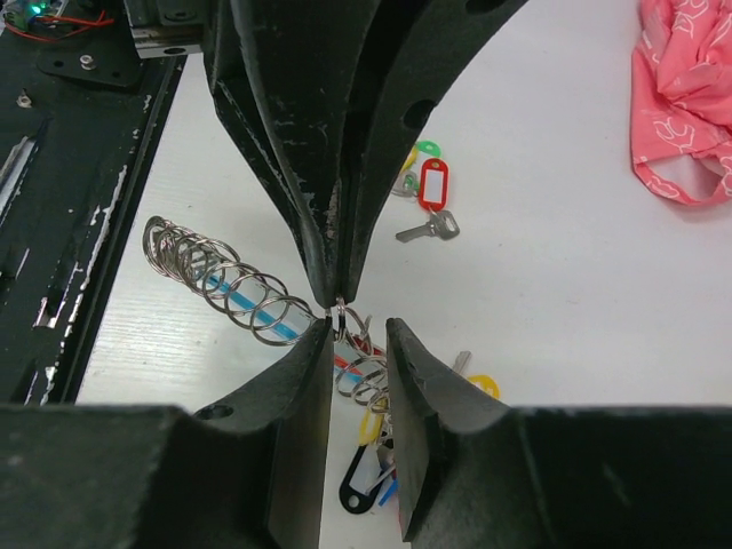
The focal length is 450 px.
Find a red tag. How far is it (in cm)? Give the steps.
Location: (432, 183)
Endpoints: (419, 183), (448, 185)
Size in pixels = √((448 − 419)² + (185 − 183)²) = 29 px
Physical size ≈ 2.3 cm
Depth = focal length × physical size ÷ size in pixels = 450 × 2.3 ÷ 29 = 35.7 cm
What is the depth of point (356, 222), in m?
0.122
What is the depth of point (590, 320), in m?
0.339
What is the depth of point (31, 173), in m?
0.295
